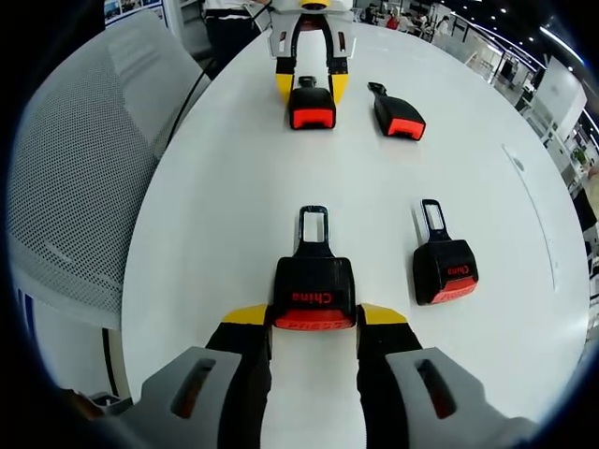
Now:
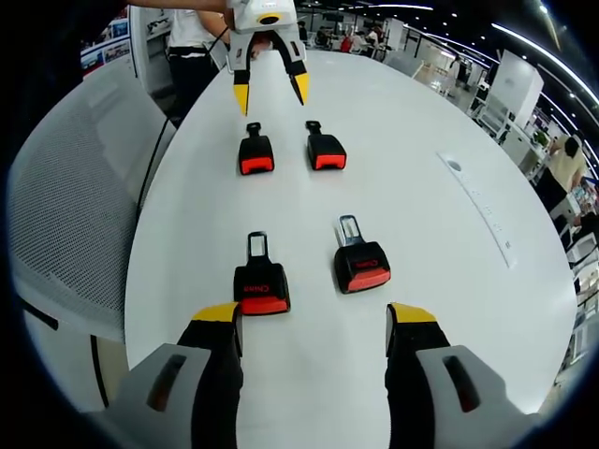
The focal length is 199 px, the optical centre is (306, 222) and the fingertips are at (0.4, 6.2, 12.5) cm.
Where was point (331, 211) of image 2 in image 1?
[408, 191]
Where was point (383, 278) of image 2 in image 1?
[469, 289]
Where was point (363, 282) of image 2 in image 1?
[449, 294]
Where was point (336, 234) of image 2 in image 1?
[415, 222]
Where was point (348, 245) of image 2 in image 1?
[434, 242]
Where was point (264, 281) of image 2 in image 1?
[325, 284]
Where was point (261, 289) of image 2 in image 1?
[320, 299]
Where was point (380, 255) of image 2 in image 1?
[470, 260]
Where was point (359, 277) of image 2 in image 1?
[448, 288]
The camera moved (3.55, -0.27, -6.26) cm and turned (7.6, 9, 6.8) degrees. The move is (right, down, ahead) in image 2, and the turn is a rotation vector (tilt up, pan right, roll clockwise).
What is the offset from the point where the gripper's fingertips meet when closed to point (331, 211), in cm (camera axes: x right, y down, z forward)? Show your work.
Match in image 1: (408, 191)
Lens distortion: too large to triangulate
Depth by eye: about 25.1 cm
Right of the camera = (x - centre x) * depth / focal length = (331 - 306) * 25.1 / 199 = 3.2 cm
Down from the camera = (y - centre y) * depth / focal length = (211 - 222) * 25.1 / 199 = -1.4 cm
Offset = (right, down, depth) - fingertips = (3.2, -1.4, 25.1) - (0.4, 6.2, 12.5) = (2.8, -7.6, 12.6) cm
If I closed now, would that point be between the fingertips? no
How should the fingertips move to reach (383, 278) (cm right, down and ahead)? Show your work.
Match in image 1: (469, 289)
Lens distortion: too large to triangulate
Depth by eye: about 18.1 cm
Right of the camera: about 7.6 cm
Down from the camera: about 5.6 cm
Offset = (right, down, depth) - fingertips = (7.6, 5.6, 18.1) - (0.4, 6.2, 12.5) = (7.2, -0.6, 5.6) cm
If I closed now, would that point be between the fingertips? no
